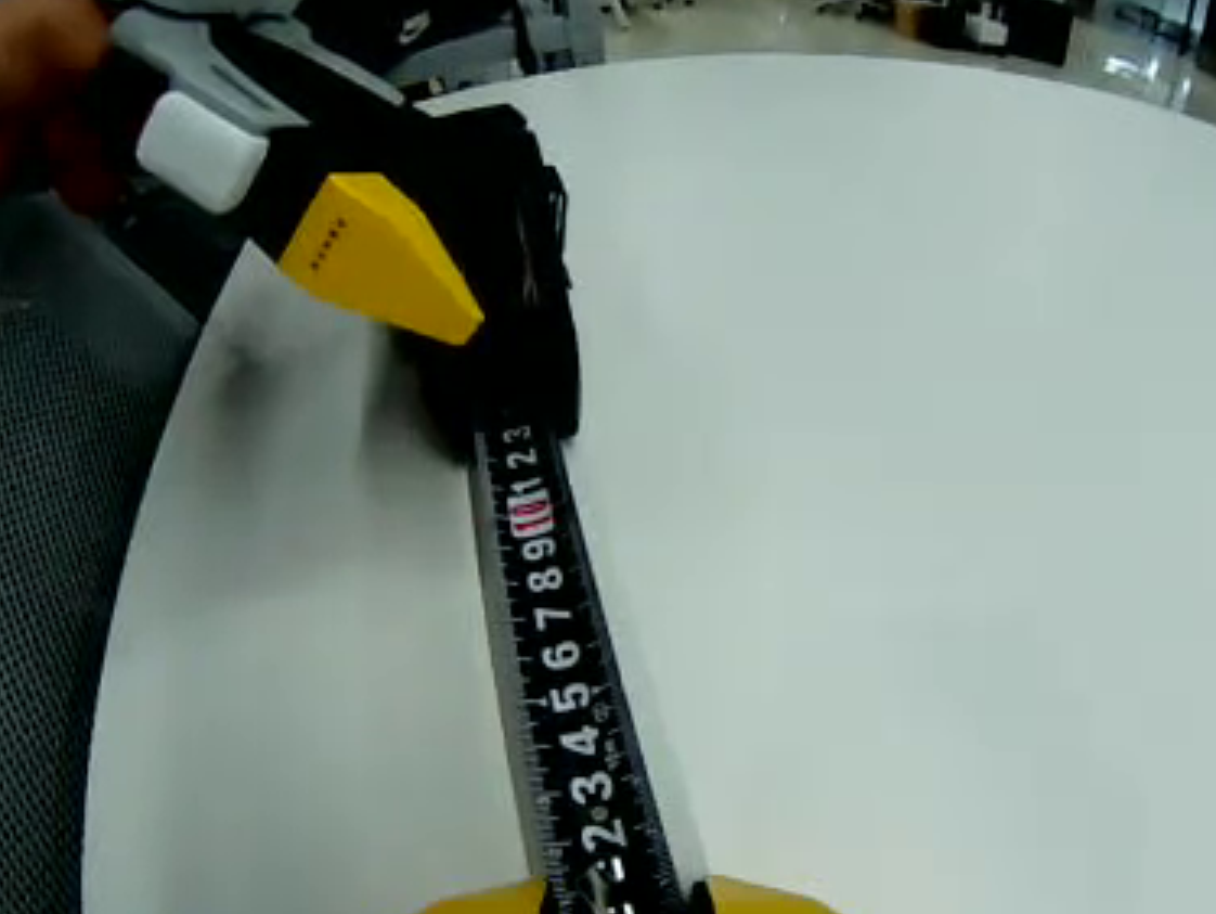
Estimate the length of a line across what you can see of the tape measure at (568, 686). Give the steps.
True size ≈ 2.4 cm
Edge pixels: (503, 705), (616, 673)
Size in pixels = √((616 − 503)² + (705 − 673)²) = 117 px
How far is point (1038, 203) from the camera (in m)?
0.290
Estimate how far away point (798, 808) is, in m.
0.134
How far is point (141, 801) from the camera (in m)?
0.138
